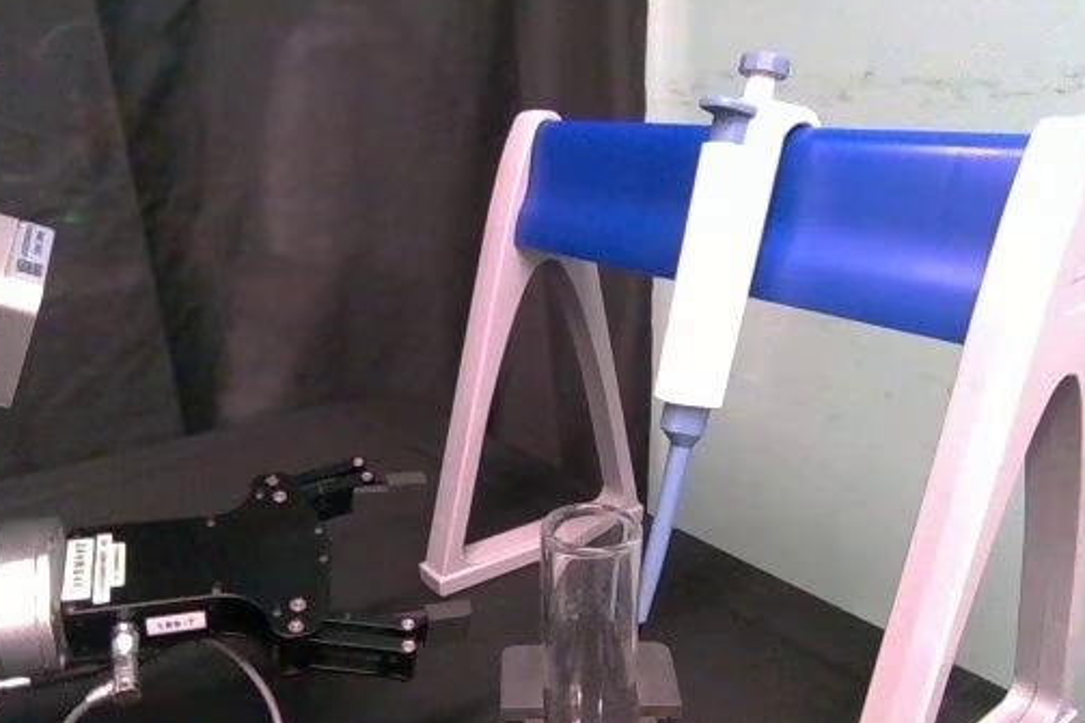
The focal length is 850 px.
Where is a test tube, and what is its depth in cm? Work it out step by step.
Position in the image: (592, 676)
Endpoints: (546, 674), (633, 674)
Size in pixels = 633 − 546 = 87 px
Physical size ≈ 1.5 cm
Depth = focal length × physical size ÷ size in pixels = 850 × 1.5 ÷ 87 = 14.7 cm
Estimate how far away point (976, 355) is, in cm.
26.5
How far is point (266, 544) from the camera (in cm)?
33.9
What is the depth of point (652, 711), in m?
0.14
